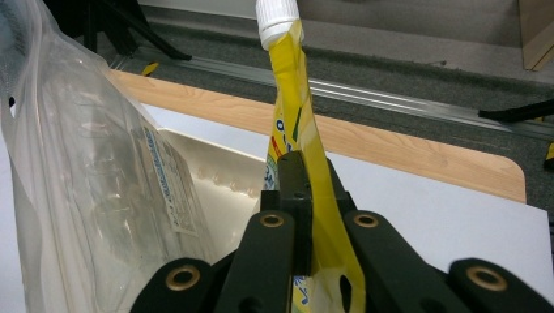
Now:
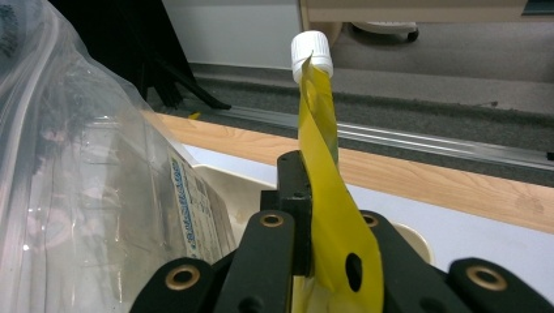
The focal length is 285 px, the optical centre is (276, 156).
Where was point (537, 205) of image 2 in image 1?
[444, 160]
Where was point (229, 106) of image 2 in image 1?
[189, 56]
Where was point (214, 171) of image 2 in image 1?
[176, 134]
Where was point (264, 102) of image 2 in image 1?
[226, 53]
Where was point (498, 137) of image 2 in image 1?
[442, 95]
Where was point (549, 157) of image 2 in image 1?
[480, 114]
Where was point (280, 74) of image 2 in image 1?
[242, 24]
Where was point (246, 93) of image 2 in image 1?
[207, 42]
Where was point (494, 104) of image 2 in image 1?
[443, 64]
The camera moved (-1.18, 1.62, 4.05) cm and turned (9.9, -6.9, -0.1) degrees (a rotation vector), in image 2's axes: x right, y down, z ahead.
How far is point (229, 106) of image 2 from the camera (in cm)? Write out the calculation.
In image 1: (189, 56)
Lens distortion: small
Corrected for the turn = (189, 56) rotated by (-9.9, 6.9, 0.1) degrees = (228, 111)
Shift in y = 111 - 106 = 5 px, too small to triangulate
Estimated depth ~ 152.1 cm
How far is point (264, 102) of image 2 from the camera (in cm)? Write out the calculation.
In image 1: (226, 53)
Lens distortion: small
Corrected for the turn = (226, 53) rotated by (-9.9, 6.9, 0.1) degrees = (262, 107)
Shift in y = 107 - 102 = 5 px, too small to triangulate
Estimated depth ~ 150.2 cm
